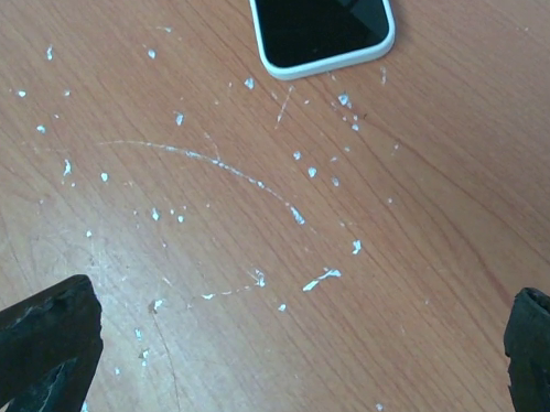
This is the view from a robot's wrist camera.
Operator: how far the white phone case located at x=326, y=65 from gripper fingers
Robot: 16.4 cm
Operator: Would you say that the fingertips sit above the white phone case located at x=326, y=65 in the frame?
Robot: no
